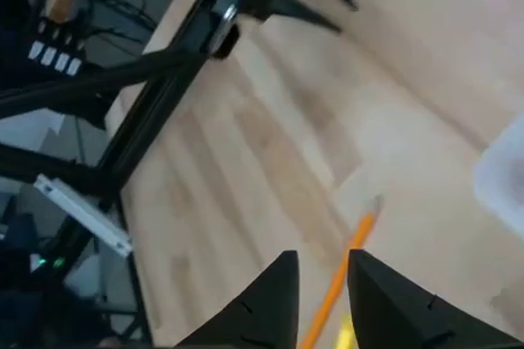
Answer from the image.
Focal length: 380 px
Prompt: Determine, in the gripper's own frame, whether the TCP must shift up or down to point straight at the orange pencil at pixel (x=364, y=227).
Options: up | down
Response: down

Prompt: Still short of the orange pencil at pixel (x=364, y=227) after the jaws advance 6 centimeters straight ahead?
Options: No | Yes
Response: Yes

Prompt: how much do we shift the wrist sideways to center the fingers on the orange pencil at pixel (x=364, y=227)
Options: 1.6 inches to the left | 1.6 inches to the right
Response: 1.6 inches to the right

